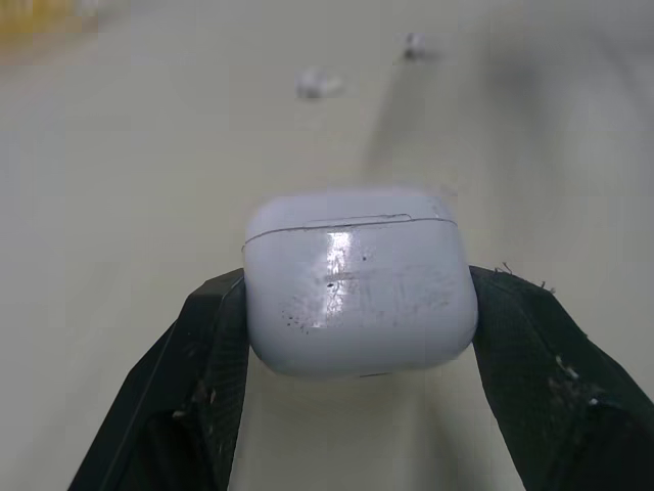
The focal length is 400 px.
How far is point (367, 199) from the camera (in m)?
0.095
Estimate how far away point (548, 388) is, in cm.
6.4
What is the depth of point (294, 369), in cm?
8.2
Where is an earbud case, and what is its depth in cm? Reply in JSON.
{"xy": [361, 282], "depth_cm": 8.3}
